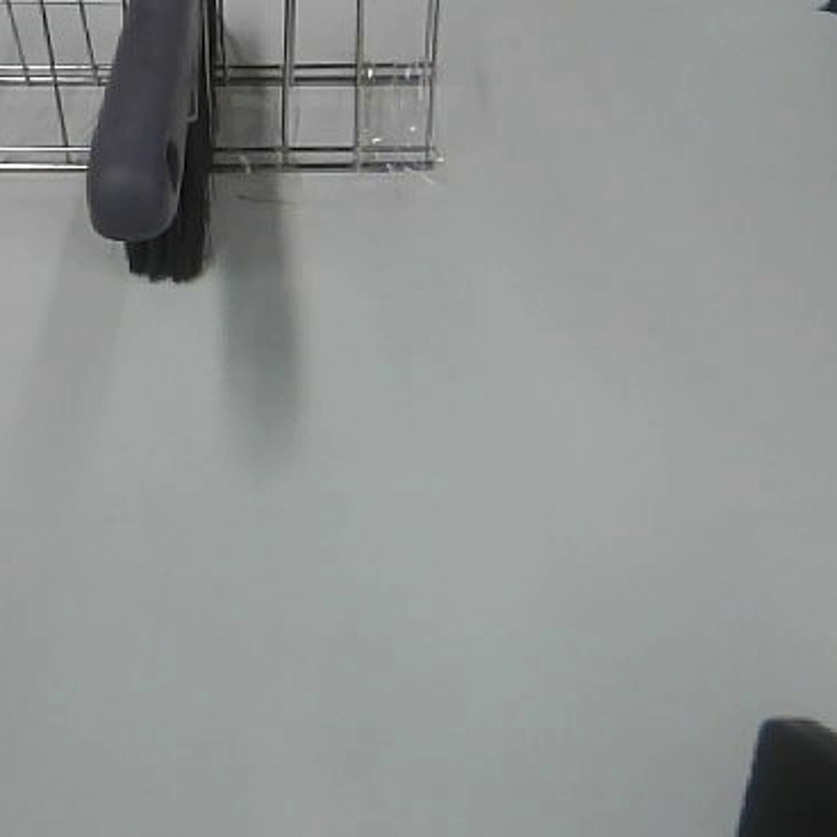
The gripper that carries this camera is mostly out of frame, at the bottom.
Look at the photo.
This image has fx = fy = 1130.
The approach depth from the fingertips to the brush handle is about 0.264 metres.
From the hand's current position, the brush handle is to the left.
